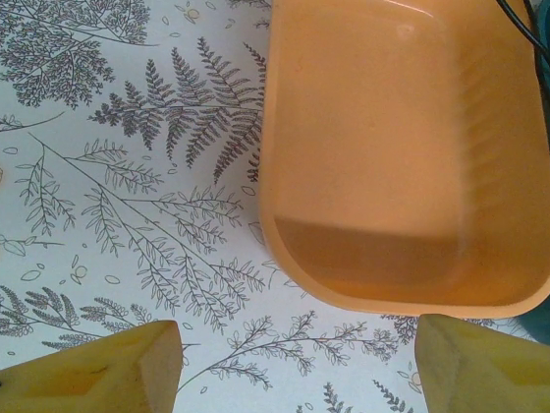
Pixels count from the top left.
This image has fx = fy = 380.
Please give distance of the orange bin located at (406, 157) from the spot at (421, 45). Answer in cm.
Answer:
9.5
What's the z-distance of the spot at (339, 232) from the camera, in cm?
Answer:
23.5
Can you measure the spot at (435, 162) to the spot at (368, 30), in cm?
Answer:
11.0
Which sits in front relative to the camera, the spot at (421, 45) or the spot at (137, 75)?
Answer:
spot at (137, 75)
